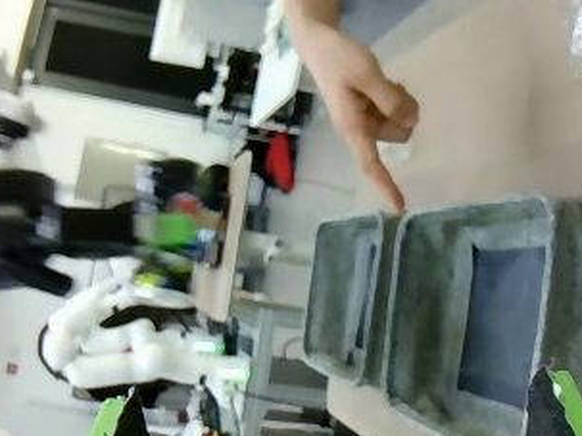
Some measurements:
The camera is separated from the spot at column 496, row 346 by 68.2 cm.
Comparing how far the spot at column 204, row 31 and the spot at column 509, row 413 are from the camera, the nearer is the spot at column 509, row 413.
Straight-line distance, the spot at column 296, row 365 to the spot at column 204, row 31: 256.8 cm.
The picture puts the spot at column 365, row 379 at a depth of 81.8 cm.
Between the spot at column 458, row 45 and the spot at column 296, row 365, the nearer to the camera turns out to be the spot at column 458, row 45.
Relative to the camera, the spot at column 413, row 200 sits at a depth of 96.3 cm.
